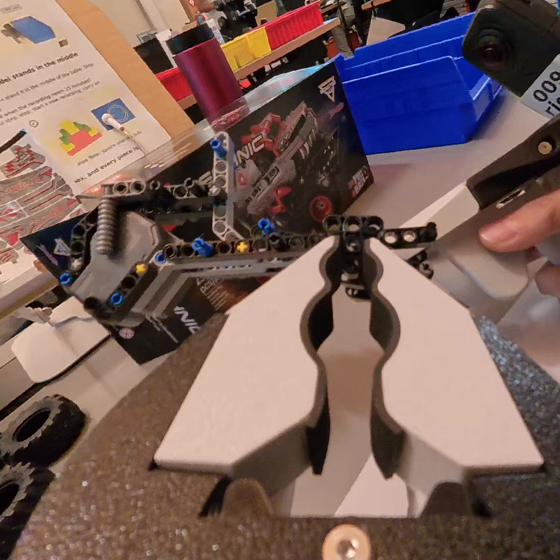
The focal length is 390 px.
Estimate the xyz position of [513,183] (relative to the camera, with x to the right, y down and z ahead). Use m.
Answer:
(0.108, -0.044, 0.161)

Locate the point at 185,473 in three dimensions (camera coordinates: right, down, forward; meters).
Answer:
(-0.014, 0.031, 0.067)

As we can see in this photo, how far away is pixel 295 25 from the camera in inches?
79.02

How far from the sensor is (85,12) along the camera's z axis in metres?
0.44

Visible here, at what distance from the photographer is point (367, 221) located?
14.8 centimetres

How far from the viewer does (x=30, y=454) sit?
0.33 meters

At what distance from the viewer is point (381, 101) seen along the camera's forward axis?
47.2cm

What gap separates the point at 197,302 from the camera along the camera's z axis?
34.4cm

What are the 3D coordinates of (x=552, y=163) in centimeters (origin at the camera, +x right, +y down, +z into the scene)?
(12.4, -5.3, 15.6)

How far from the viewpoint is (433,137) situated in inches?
18.31

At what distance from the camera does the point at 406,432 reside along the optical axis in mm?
66

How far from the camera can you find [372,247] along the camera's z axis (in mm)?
123
